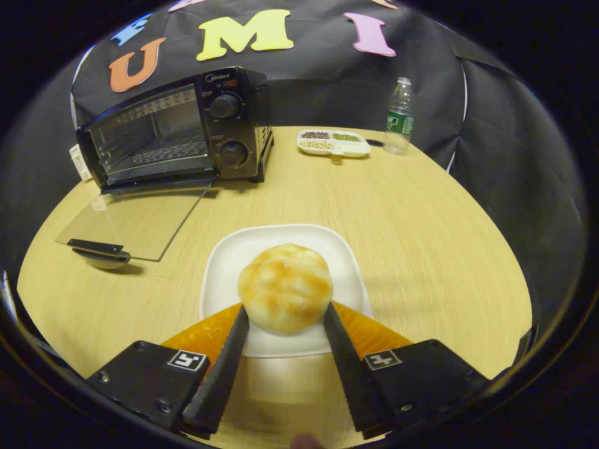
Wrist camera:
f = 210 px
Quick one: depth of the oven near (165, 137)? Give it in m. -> The depth is 0.376m.
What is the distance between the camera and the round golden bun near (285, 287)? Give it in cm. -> Approximately 12.2cm.
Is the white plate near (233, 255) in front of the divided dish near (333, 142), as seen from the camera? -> Yes
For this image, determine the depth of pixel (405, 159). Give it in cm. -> Estimated at 37.4cm.
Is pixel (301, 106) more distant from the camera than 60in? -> No
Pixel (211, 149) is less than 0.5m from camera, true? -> Yes
